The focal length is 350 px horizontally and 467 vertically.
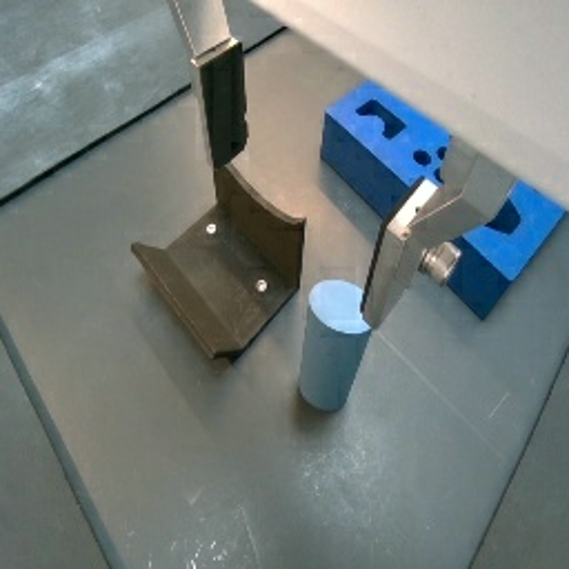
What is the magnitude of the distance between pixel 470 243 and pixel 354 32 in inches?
10.90

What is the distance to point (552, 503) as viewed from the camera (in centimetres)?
23.7

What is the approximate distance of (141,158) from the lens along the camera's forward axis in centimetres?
42.2

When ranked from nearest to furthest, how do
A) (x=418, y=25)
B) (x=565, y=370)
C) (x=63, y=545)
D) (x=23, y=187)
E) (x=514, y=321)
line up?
1. (x=418, y=25)
2. (x=63, y=545)
3. (x=565, y=370)
4. (x=514, y=321)
5. (x=23, y=187)

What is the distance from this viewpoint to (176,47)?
47.5 centimetres

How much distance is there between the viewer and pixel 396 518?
0.840 ft

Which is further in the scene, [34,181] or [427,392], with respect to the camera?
[34,181]

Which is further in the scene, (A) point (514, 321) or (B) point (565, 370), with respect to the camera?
(A) point (514, 321)

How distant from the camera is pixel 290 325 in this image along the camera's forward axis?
12.80 inches

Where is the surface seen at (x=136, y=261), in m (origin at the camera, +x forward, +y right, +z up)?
(0.355, -0.145, 0.018)

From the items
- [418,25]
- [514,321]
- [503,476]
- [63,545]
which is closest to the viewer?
[418,25]

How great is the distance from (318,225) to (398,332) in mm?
120

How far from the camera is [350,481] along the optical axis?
0.267 meters

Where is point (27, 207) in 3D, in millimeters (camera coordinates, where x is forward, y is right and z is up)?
(386, -281, 65)

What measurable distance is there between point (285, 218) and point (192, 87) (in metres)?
0.285

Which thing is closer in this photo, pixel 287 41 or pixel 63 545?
pixel 63 545

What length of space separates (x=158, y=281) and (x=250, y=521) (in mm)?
163

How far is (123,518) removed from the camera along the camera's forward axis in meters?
0.253

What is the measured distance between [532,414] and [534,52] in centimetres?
31.3

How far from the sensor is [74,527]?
0.778 feet

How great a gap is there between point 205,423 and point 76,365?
12.5 cm

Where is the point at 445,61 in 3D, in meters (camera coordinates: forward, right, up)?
(0.065, 0.031, 0.031)

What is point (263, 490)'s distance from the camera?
0.864 feet
